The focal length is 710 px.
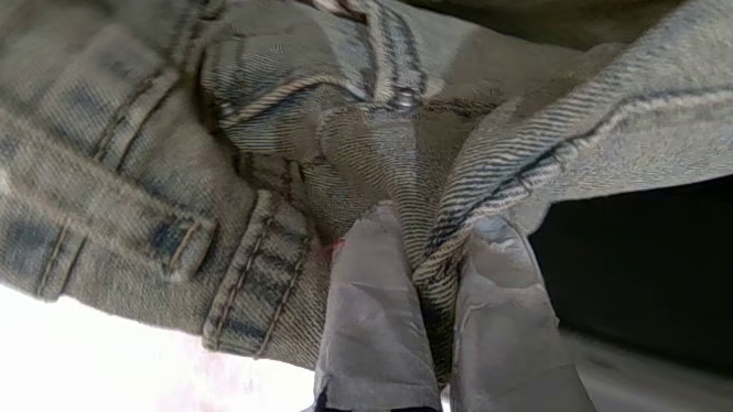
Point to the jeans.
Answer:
[124, 136]

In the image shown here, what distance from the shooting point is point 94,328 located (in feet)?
2.027

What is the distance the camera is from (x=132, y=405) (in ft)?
2.033

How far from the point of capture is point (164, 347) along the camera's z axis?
63.2 cm

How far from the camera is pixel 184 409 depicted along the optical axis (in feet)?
2.073

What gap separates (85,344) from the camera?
2.021ft
